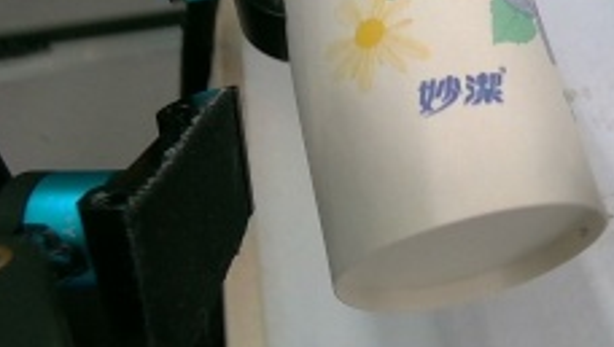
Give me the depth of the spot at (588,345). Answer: Its depth is about 194 millimeters.
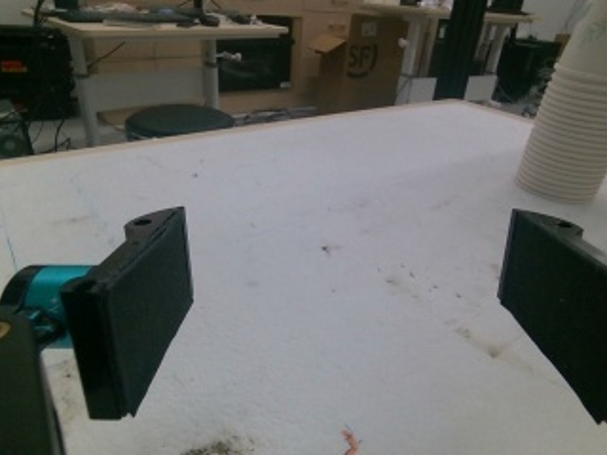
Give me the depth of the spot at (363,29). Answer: Its depth is about 2478 millimeters.
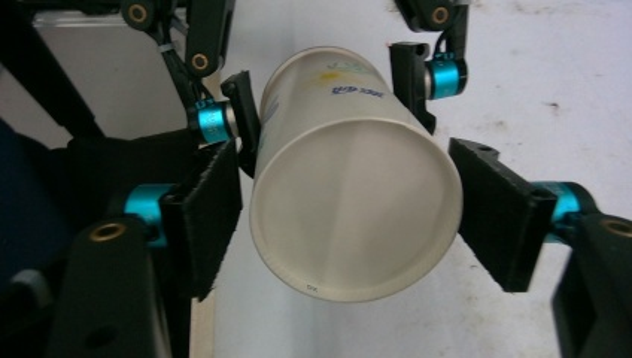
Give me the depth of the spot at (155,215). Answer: Its depth is about 69 millimeters.
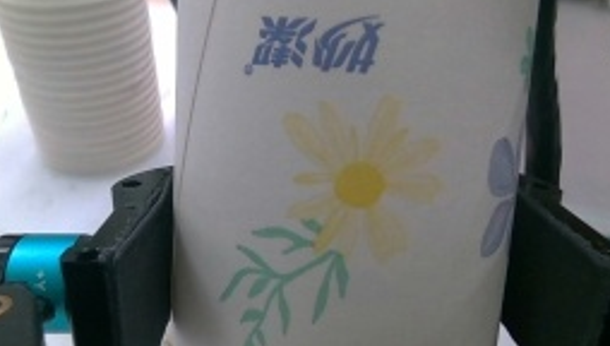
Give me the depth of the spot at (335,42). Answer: Its depth is about 60 millimeters.
